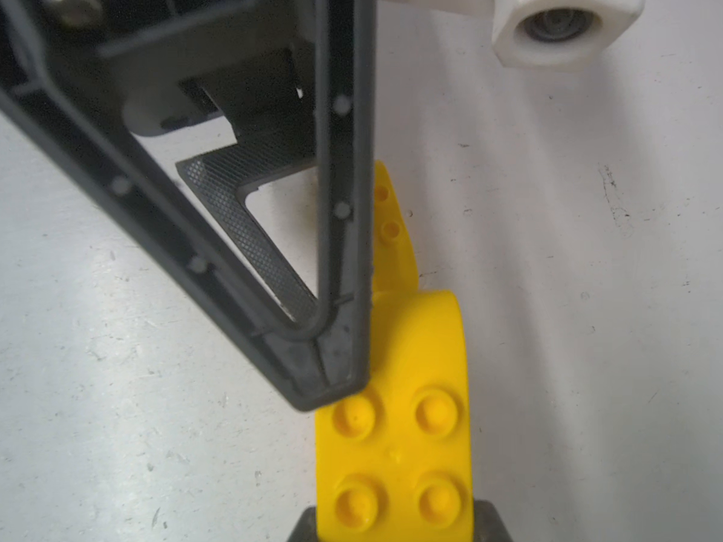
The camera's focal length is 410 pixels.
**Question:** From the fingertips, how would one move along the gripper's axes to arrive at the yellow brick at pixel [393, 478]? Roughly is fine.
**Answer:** 0.00 meters to the right; 0.02 meters up; 0.00 meters back

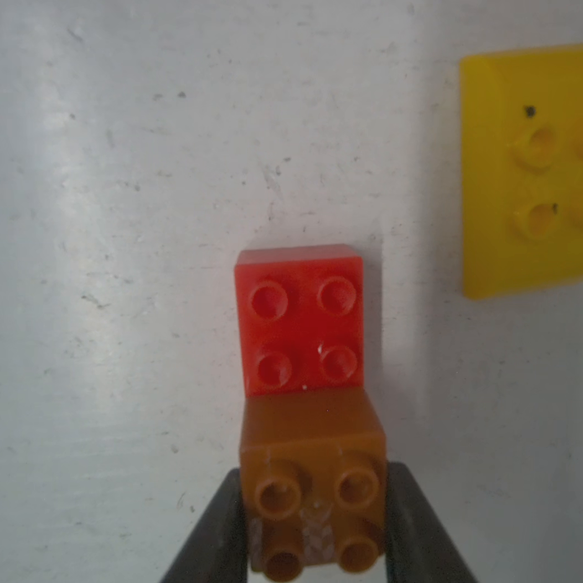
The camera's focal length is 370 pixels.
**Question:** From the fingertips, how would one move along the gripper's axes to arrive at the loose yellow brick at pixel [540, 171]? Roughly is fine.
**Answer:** 0.06 meters to the right; 0.07 meters up; 0.03 meters forward

